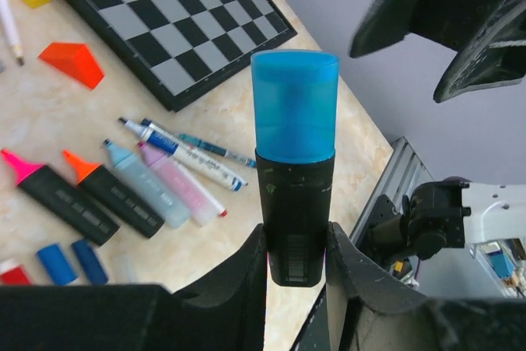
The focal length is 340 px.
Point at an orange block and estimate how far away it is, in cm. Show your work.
Pixel: (68, 56)
Opposite edges: (66, 74), (84, 44)
Apparent size = √((84 - 66)² + (74 - 44)²) = 35 px
Real size ≈ 3.1 cm
Distance = focal length × real size / apparent size = 340 × 3.1 / 35 = 30.1 cm
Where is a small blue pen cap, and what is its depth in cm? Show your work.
Pixel: (295, 74)
Opposite edges: (295, 50), (295, 163)
Apparent size = 163 - 50 = 113 px
Real size ≈ 3.4 cm
Distance = focal length × real size / apparent size = 340 × 3.4 / 113 = 10.2 cm
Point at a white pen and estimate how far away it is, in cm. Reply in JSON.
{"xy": [11, 35], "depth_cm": 28.4}
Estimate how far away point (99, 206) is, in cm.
28.2
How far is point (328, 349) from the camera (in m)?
0.39
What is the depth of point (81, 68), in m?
0.31
